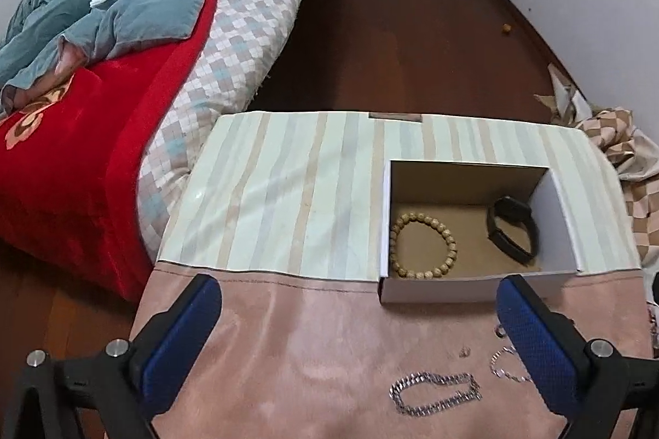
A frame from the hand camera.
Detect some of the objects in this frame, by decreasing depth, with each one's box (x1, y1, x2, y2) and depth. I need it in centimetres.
1. open cardboard box: [379, 160, 580, 303], 34.7 cm
2. black fitness band: [487, 195, 539, 265], 33.2 cm
3. wooden bead bracelet: [389, 213, 457, 280], 30.9 cm
4. silver chain bracelet: [390, 372, 482, 417], 23.9 cm

